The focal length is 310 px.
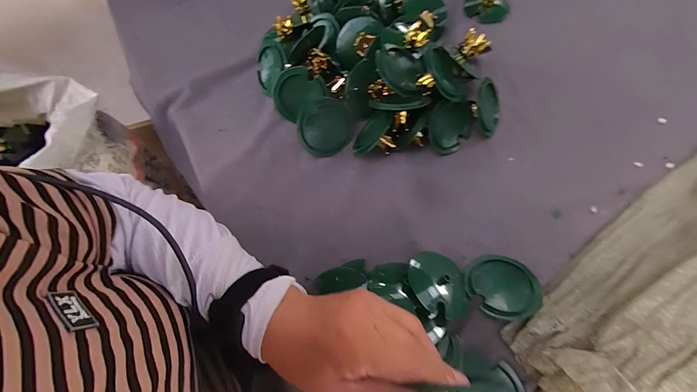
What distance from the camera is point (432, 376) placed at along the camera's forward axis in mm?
187

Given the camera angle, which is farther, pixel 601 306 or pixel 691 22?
pixel 691 22

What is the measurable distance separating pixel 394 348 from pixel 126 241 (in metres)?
0.236

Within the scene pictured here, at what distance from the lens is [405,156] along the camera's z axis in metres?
0.420

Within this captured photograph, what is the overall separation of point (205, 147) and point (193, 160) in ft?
0.083

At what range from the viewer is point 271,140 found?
1.421ft

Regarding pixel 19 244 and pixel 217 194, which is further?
pixel 217 194

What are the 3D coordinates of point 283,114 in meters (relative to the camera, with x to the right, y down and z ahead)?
(-0.095, -0.119, 0.448)

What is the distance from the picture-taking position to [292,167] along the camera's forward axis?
1.382ft

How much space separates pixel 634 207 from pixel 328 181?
37.2 centimetres

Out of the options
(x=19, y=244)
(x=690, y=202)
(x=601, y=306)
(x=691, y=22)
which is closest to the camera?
(x=19, y=244)

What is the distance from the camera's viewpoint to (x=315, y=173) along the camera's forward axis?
418 mm

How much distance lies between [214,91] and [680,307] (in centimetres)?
60.6

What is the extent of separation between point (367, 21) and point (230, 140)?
28.0cm

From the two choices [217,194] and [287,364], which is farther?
[217,194]

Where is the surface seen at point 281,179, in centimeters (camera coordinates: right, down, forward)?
(-9.0, -2.2, 41.8)

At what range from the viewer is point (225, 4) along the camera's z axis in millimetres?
682

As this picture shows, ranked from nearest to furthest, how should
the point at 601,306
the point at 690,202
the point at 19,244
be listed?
the point at 19,244, the point at 601,306, the point at 690,202

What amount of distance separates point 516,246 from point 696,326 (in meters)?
0.154

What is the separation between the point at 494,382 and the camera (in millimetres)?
305

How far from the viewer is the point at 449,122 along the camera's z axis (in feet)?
1.316

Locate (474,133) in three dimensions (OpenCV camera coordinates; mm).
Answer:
(175, -87, 428)

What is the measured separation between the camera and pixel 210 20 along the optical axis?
0.739 metres
